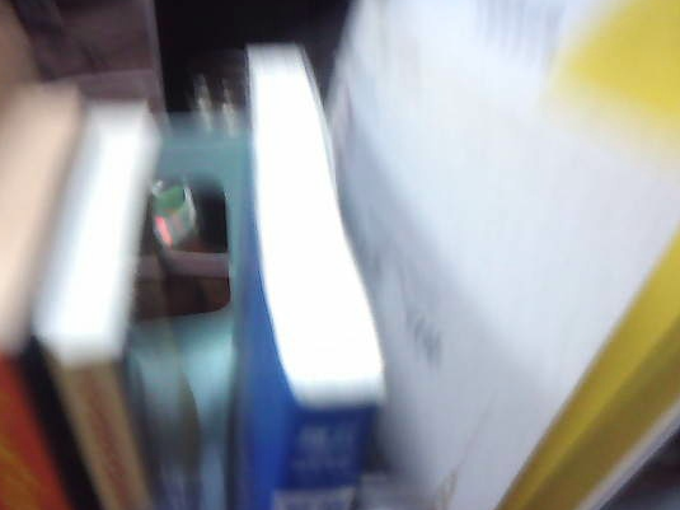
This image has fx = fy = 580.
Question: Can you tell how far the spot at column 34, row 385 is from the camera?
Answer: 5.0 inches

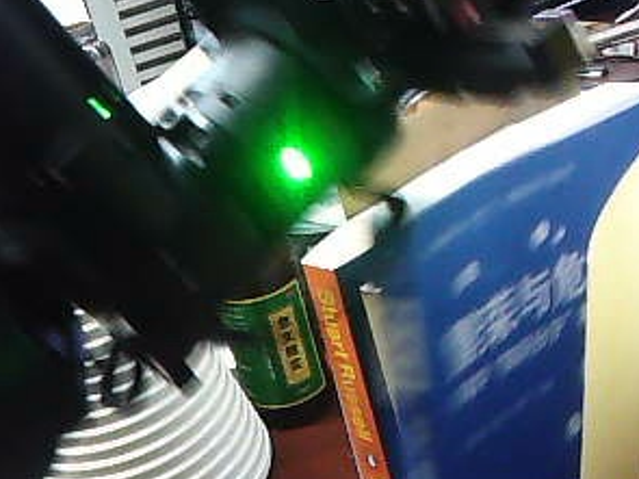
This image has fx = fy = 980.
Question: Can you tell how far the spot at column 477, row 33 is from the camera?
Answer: 10.7 inches

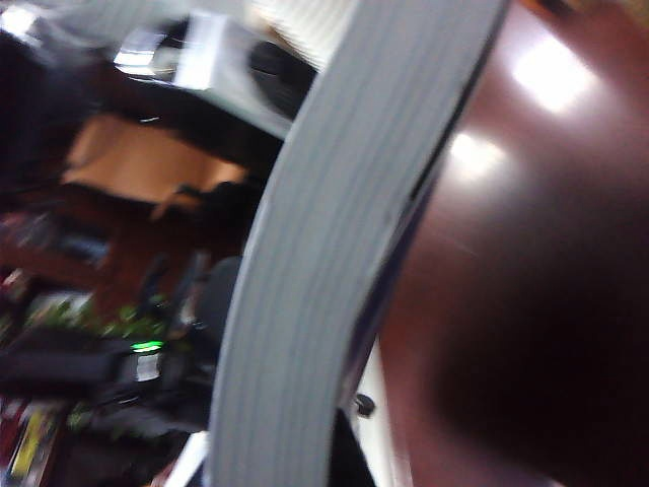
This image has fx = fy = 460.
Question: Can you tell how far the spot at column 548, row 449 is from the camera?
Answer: 8.6 inches

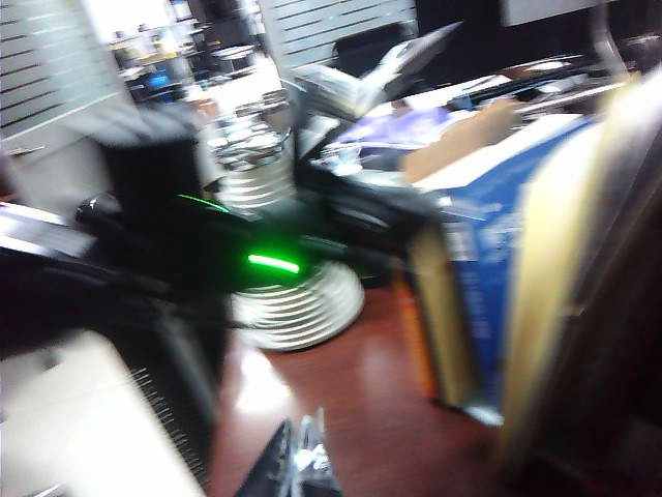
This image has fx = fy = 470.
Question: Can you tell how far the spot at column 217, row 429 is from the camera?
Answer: 20.6 inches

